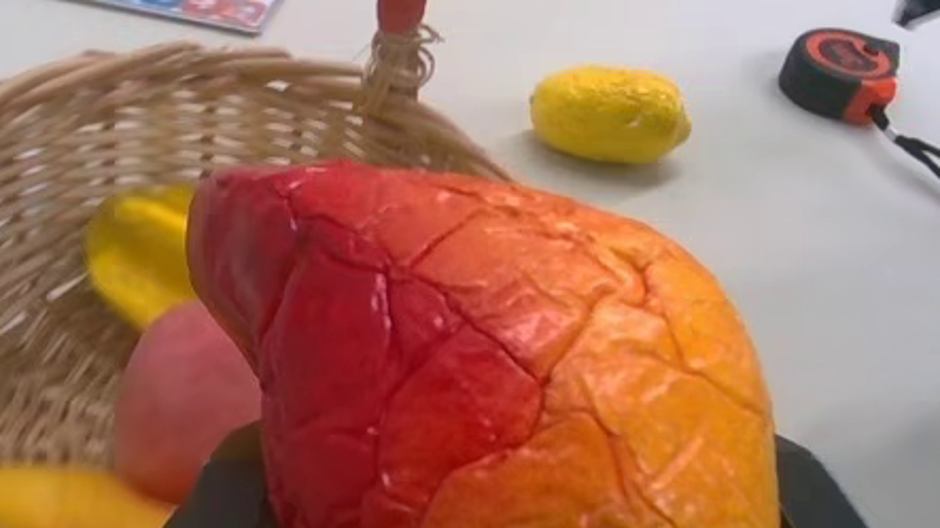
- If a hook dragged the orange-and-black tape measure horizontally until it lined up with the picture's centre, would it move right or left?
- Left.
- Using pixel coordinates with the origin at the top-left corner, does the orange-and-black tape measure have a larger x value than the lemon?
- Yes.
